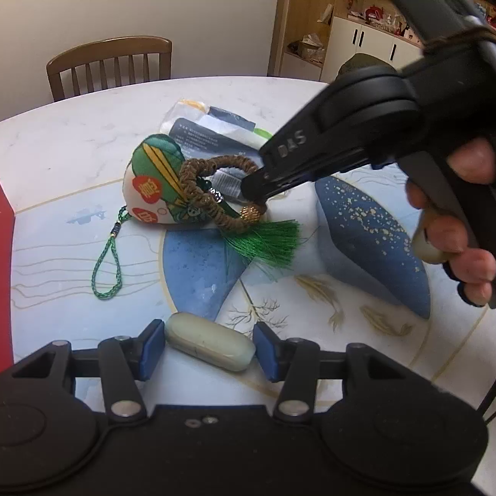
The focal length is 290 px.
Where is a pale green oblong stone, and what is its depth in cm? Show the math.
Pixel: (210, 346)
Opposite edges: (201, 359), (216, 323)
Size in pixels = sqrt((216 - 201)^2 + (359 - 323)^2) = 39 px
Real size: about 2.2 cm
Distance = focal length * real size / size in pixels = 290 * 2.2 / 39 = 16.4 cm
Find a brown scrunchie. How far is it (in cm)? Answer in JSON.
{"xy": [202, 179], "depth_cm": 20.1}
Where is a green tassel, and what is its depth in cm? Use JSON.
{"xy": [269, 240], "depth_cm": 21.9}
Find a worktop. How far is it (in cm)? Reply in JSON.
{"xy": [72, 126], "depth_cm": 33.3}
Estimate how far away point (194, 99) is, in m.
0.394
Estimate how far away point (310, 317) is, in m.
0.182
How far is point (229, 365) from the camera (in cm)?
14.9
